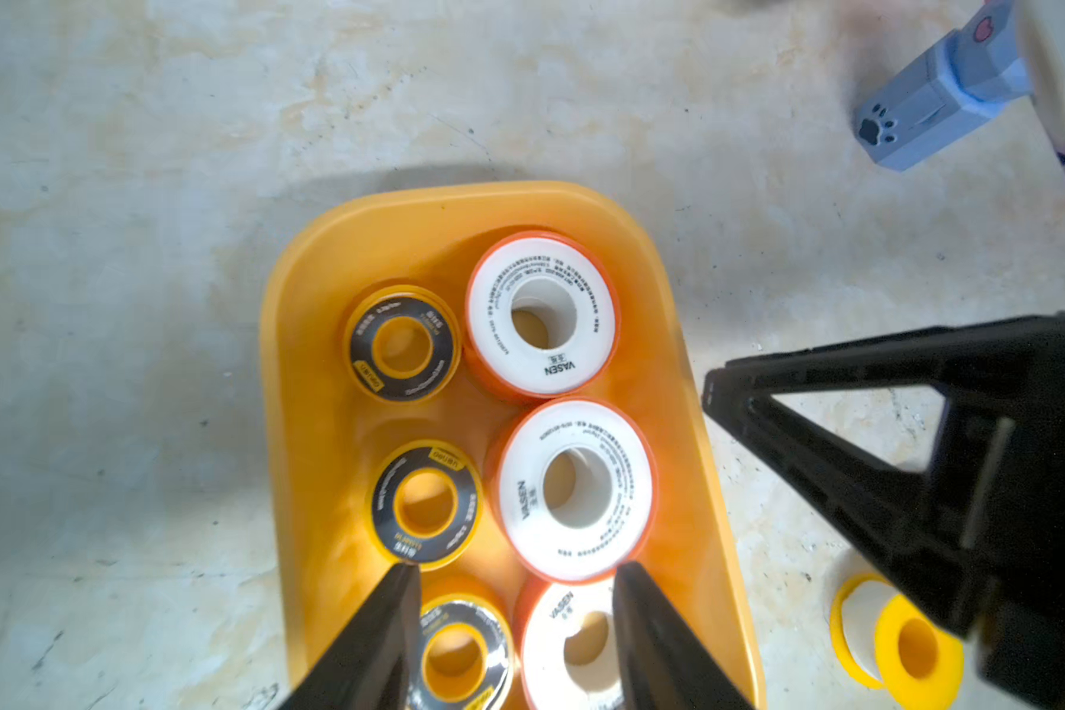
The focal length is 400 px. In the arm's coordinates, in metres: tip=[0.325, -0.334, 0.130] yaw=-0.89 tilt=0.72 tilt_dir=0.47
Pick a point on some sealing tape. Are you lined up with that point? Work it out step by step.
Sealing tape: pixel (539, 291)
Going straight down, the gripper lands at: (495, 530)
Error right in the image ≈ 0.019 m
Error up in the image ≈ 0.098 m
Image right, in the arm's axes = (cos(yaw), sin(yaw)) = (cos(-0.89), sin(-0.89)) = (0.629, -0.777)
Image up, in the arm's axes = (-sin(yaw), cos(yaw)) = (0.777, 0.629)
Move = error right × image right + error up × image up = 0.019 × (0.629, -0.777) + 0.098 × (0.777, 0.629) = (0.088, 0.047) m
Target = tip + move = (0.325, -0.334) + (0.088, 0.047) = (0.413, -0.287) m
Distance to move = √(0.088² + 0.047²) = 0.100 m
Lined up (within 0.02 m)? 0.100 ≥ 0.02, so no
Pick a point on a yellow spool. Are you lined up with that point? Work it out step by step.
Yellow spool: pixel (917, 654)
Going straight down, the gripper lands at: (495, 530)
Error right in the image ≈ 0.233 m
Error up in the image ≈ -0.070 m
Image right, in the arm's axes = (cos(yaw), sin(yaw)) = (cos(-0.89), sin(-0.89)) = (0.629, -0.777)
Image up, in the arm's axes = (-sin(yaw), cos(yaw)) = (0.777, 0.629)
Move = error right × image right + error up × image up = 0.233 × (0.629, -0.777) + (-0.070) × (0.777, 0.629) = (0.092, -0.225) m
Target = tip + move = (0.325, -0.334) + (0.092, -0.225) = (0.417, -0.559) m
Distance to move = √(0.092² + (-0.225)²) = 0.243 m
Lined up (within 0.02 m)? 0.243 ≥ 0.02, so no
